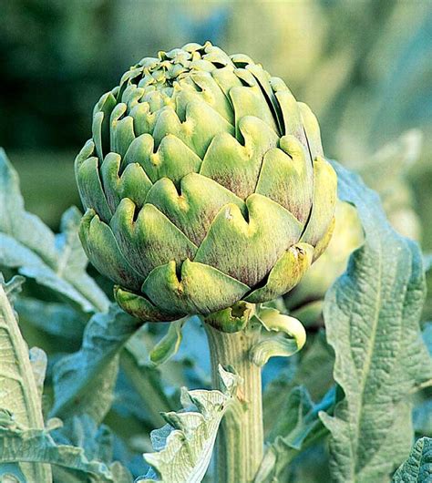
direct distance the artichoke at (203, 185)–the surface at (357, 337): 135 mm.
which farther the surface at (206, 97) or the serrated leaf at (92, 366): The serrated leaf at (92, 366).
the curled leaf at (278, 343) distance from lens: 610 mm.
nearer to lens (the surface at (357, 337) / the surface at (115, 163)): The surface at (115, 163).
the artichoke at (203, 185) depth estimate: 551 mm.
the surface at (22, 257) camera distance: 727 mm.
